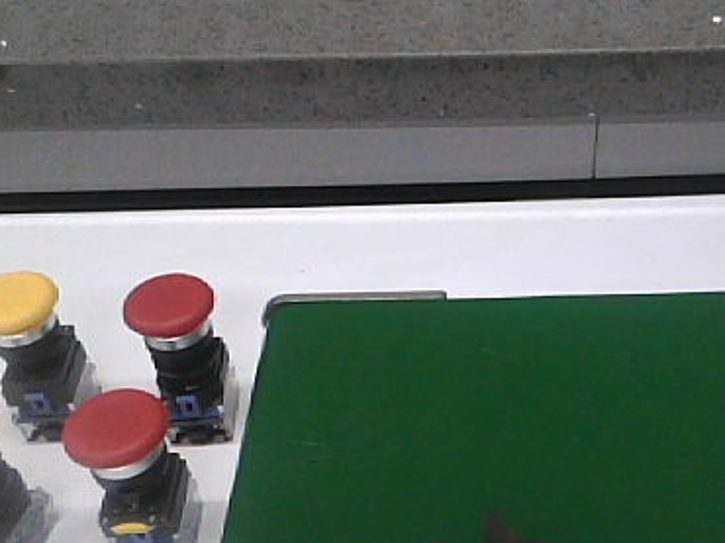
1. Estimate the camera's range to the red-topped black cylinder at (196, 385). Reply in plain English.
About 0.432 metres.
